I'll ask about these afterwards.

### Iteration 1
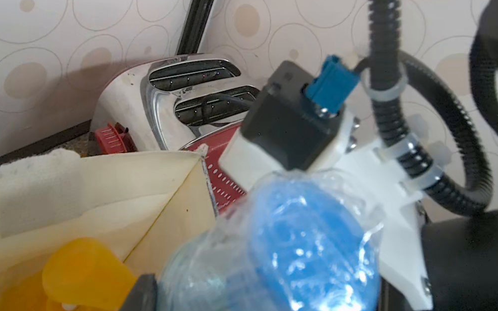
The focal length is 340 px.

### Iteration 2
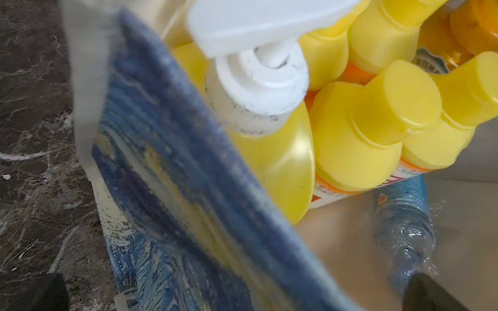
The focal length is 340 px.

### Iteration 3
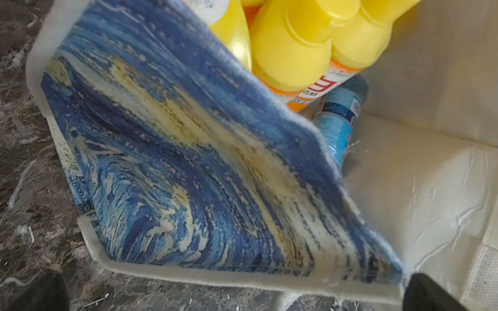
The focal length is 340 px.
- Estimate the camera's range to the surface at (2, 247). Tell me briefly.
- Depth: 28.0 centimeters.
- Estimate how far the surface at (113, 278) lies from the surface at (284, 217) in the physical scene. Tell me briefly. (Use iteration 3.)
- Around 22.0 centimeters, point to point.
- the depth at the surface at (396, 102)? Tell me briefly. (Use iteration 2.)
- Close to 13.5 centimeters.
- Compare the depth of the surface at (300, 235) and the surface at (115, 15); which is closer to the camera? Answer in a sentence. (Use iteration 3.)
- The surface at (115, 15) sits closer.
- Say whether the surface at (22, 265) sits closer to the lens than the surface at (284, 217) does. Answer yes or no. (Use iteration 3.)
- no
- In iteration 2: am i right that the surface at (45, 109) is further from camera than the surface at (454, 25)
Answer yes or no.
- yes
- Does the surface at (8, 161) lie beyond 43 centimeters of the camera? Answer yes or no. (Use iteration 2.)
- no
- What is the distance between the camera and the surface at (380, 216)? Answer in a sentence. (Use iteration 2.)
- I'd estimate 33.6 centimeters.
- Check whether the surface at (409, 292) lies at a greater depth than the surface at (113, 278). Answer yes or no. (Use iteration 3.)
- no
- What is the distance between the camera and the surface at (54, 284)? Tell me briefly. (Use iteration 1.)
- 16.4 centimeters, roughly.
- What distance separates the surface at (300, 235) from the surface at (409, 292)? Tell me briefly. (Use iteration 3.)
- About 5.6 centimeters apart.
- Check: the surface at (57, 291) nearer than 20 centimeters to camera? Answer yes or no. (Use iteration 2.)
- yes
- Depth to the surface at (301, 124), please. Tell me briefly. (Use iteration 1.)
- About 12.3 centimeters.
